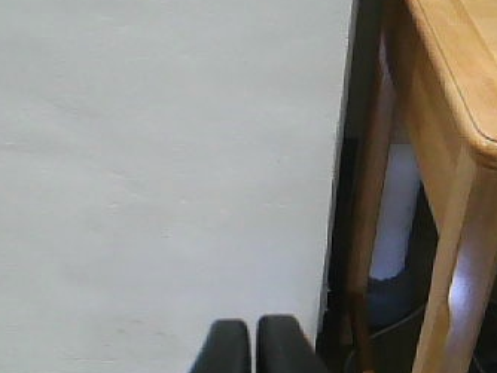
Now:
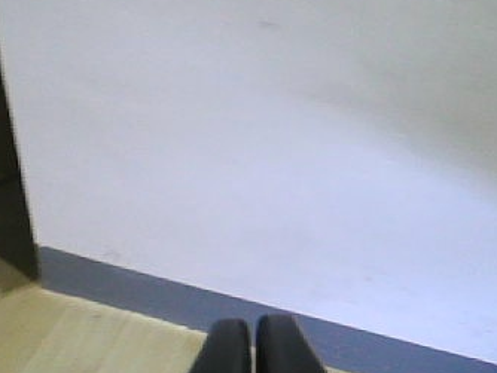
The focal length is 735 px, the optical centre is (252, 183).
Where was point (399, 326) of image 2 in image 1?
[168, 370]
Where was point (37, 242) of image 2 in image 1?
out of view
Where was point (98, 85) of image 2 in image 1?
out of view
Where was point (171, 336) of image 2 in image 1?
out of view
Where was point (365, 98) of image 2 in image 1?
[70, 143]
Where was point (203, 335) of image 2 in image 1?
out of view
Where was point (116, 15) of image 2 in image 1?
out of view
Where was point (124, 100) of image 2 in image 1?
out of view
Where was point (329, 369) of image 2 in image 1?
out of view
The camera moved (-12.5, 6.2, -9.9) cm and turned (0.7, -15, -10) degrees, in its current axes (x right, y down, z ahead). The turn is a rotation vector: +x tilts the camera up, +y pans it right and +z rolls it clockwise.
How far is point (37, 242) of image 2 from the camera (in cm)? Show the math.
Same point in image 1: out of view, so can't triangulate
Depth by eye ≈ 139.7 cm
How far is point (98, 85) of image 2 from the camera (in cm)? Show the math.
Same point in image 1: out of view, so can't triangulate
Depth by eye ≈ 113.3 cm
